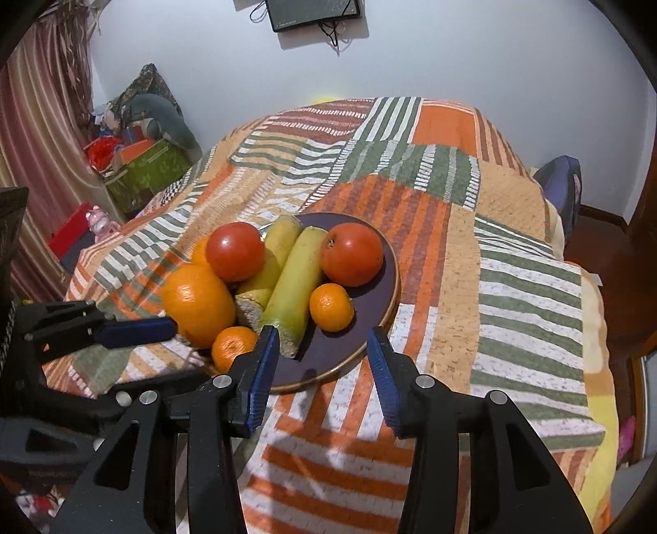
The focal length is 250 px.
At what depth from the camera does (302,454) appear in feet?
0.426

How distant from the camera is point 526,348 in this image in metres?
0.136

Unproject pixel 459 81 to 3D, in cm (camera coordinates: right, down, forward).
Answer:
(61.5, -84.6, 76.1)

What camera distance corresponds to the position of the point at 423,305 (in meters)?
0.183

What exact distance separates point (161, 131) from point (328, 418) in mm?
1671

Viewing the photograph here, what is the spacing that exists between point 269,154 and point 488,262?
0.370 metres

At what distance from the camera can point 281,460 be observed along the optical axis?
12.8 centimetres

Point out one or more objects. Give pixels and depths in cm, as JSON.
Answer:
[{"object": "striped bedspread", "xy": [529, 287], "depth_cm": 16.7}]

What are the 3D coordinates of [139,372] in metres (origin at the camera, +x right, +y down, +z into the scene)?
(-0.182, 0.100, 0.193)

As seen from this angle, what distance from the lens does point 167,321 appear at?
0.139 m

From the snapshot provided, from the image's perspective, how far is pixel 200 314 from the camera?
0.525 ft

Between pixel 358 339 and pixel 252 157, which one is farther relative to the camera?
pixel 252 157

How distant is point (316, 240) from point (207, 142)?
5.034 feet

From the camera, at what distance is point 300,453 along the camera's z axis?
0.427ft

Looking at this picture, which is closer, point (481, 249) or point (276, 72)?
point (481, 249)

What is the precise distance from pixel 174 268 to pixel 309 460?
28.4cm

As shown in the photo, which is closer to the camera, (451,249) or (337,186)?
(451,249)

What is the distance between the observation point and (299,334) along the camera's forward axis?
6.70 inches
